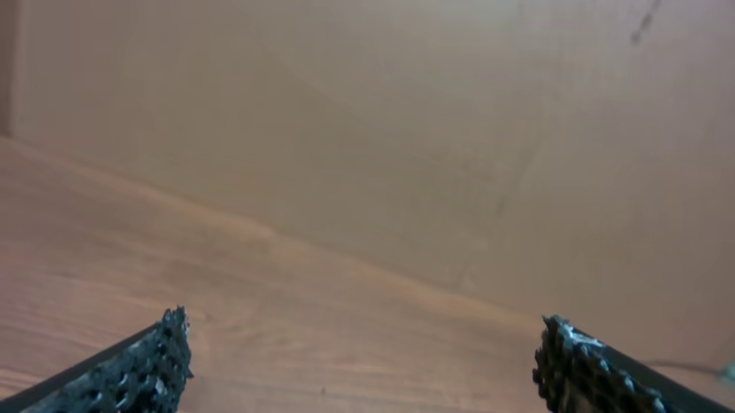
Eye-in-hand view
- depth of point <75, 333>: 0.355 m
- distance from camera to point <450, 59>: 0.590 m
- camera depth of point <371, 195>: 0.666 m
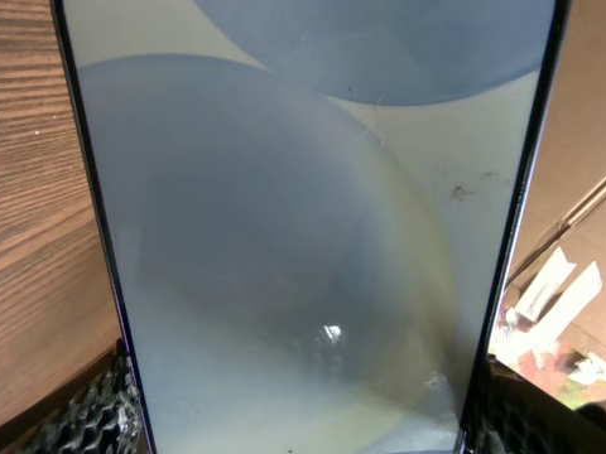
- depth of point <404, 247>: 0.075 m
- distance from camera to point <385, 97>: 0.064 m
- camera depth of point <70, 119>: 0.172 m
